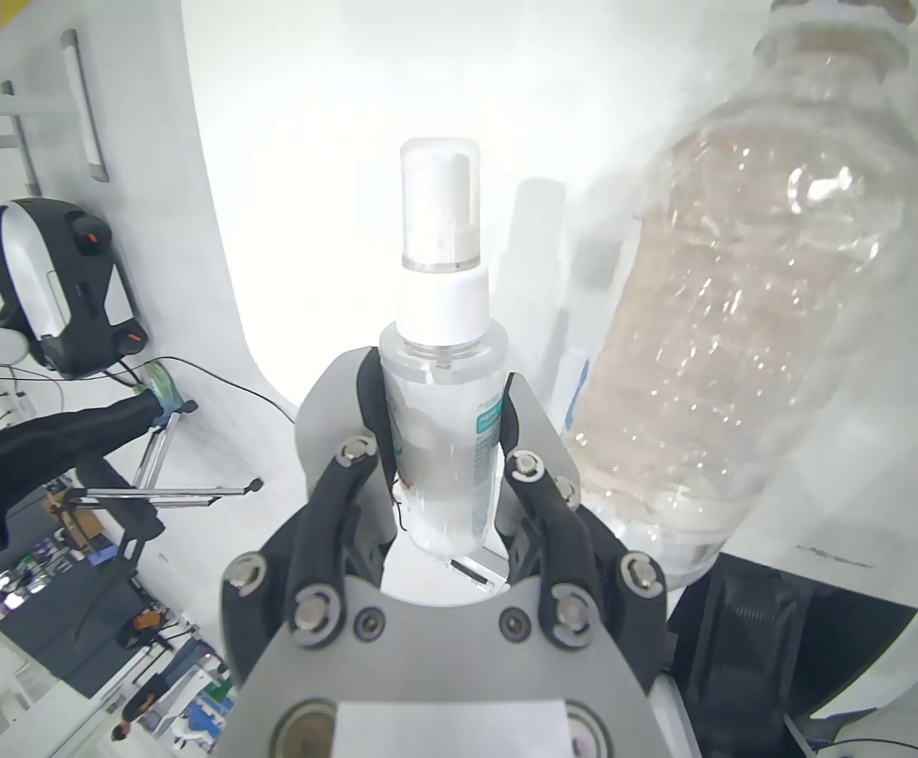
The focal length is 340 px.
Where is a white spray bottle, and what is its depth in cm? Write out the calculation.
Pixel: (445, 351)
Opposite edges: (379, 343), (506, 351)
Span in pixels = sqrt((506 - 379)^2 + (351 - 343)^2) = 127 px
Real span: about 3.9 cm
Depth = focal length * real span / span in pixels = 340 * 3.9 / 127 = 10.4 cm
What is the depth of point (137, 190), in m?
1.102
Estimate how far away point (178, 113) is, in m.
0.903
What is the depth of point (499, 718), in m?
0.046
